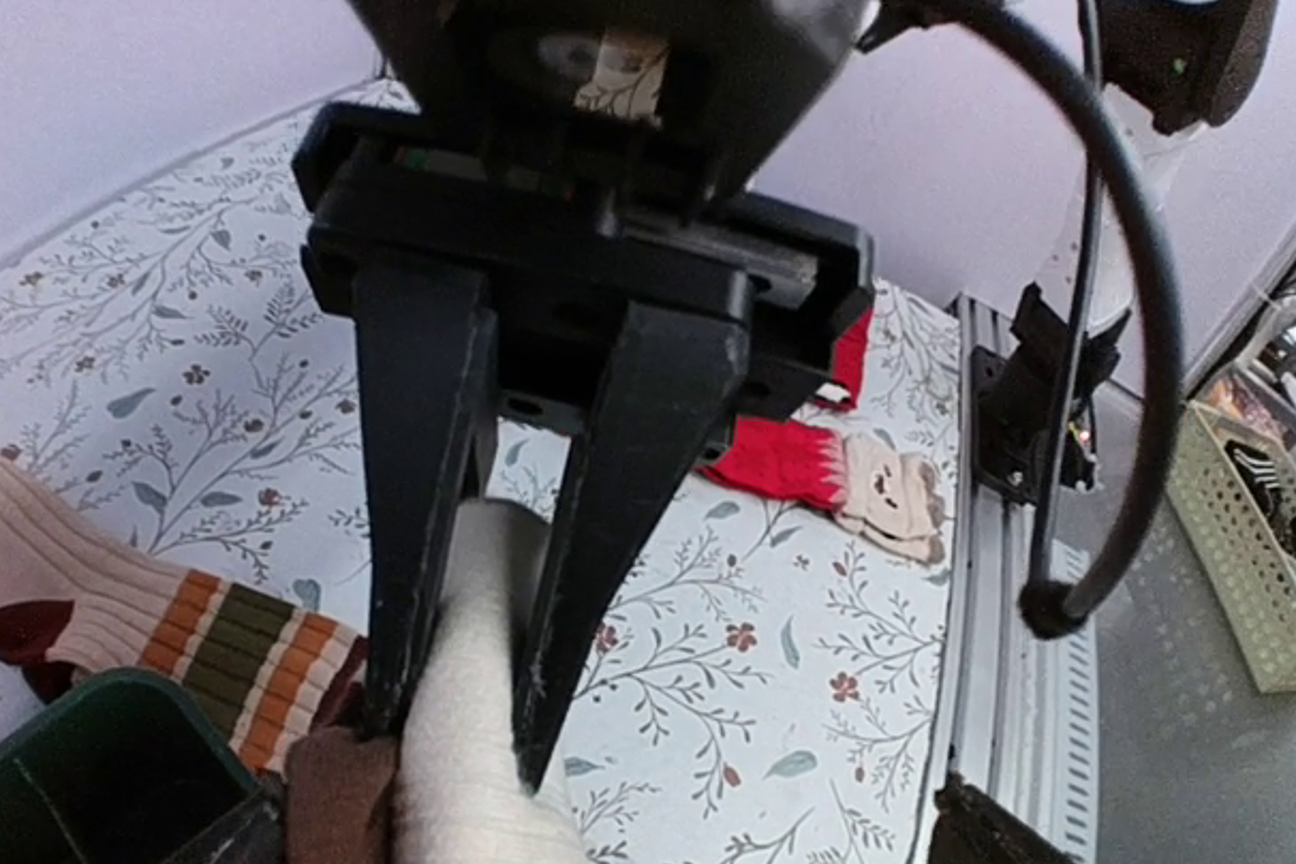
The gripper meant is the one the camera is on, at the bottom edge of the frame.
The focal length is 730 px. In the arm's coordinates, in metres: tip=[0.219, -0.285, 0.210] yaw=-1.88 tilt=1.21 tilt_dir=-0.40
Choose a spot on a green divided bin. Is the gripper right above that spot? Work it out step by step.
Green divided bin: at (69, 813)
Spot straight below the gripper: (595, 856)
Offset right in the image ≈ -0.157 m
Offset up in the image ≈ 0.011 m
Image right, in the arm's axes = (cos(yaw), sin(yaw)) = (cos(-1.88), sin(-1.88)) = (-0.304, -0.953)
Image up, in the arm's axes = (-sin(yaw), cos(yaw)) = (0.953, -0.304)
Move = offset right · image right + offset up · image up = -0.157 · (-0.304, -0.953) + 0.011 · (0.953, -0.304) = (0.058, 0.146) m
New position = tip + move = (0.219, -0.285) + (0.058, 0.146) = (0.277, -0.139) m
Distance to move = √(0.058² + 0.146²) = 0.157 m
Lined up (within 0.02 m)? 0.157 ≥ 0.02, so no
